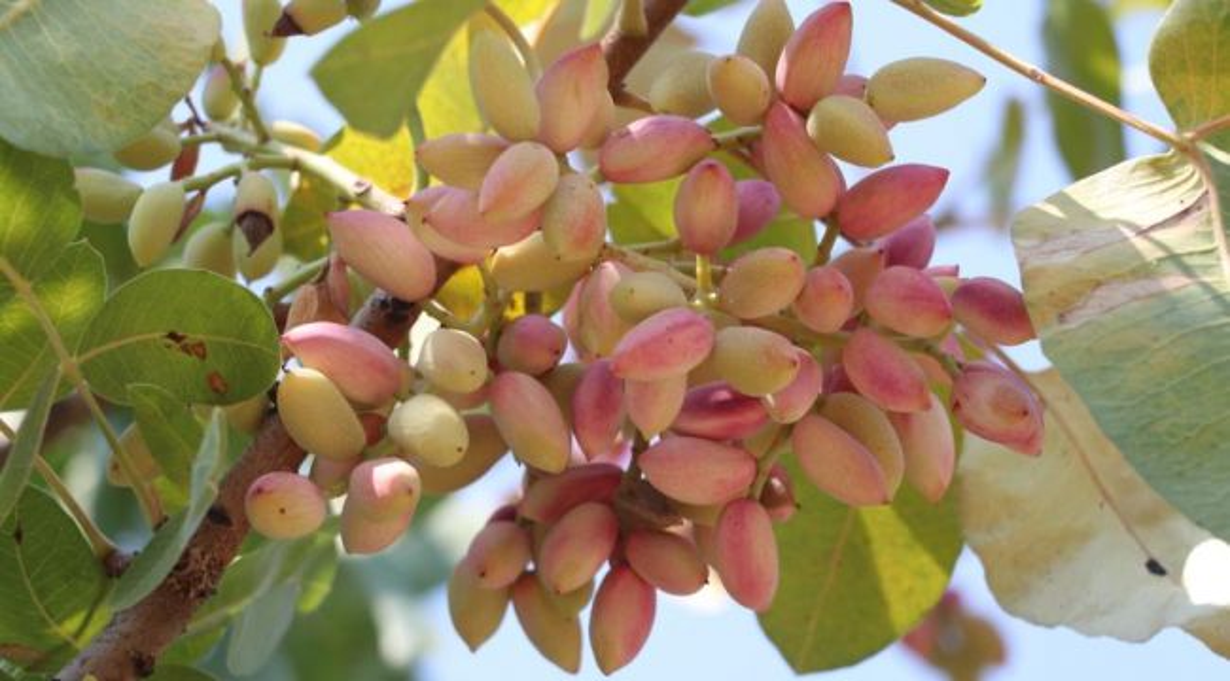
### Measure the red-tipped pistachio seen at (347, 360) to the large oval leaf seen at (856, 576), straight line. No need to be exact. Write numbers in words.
sixteen centimetres

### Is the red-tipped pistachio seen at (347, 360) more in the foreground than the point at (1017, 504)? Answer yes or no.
yes

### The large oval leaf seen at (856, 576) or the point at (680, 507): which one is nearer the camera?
the point at (680, 507)

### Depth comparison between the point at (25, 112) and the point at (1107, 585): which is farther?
the point at (1107, 585)

